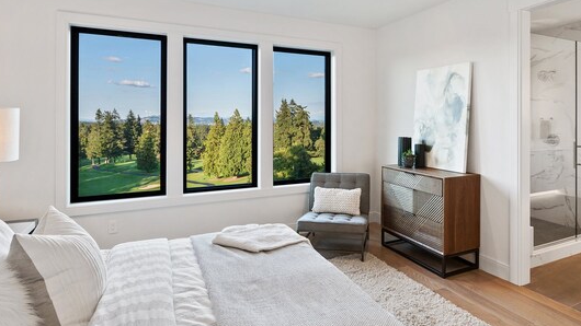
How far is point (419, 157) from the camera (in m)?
3.92
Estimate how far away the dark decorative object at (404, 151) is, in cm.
403.1
